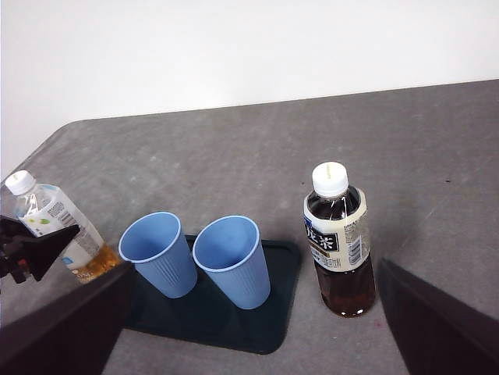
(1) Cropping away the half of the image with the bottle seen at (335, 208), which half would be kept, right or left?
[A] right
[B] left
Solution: [B] left
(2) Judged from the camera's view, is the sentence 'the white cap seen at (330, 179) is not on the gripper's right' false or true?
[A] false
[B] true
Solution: [A] false
